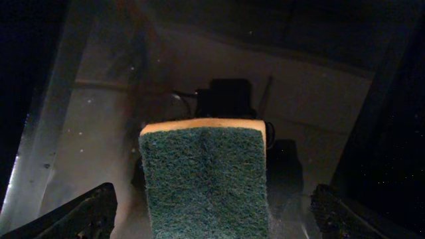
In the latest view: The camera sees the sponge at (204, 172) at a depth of 9.0 cm.
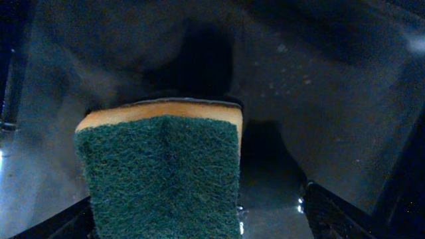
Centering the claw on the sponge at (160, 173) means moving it 1.8 cm left and 2.3 cm up.
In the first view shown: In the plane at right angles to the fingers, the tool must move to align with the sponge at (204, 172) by 0.3 cm left and 1.3 cm up.
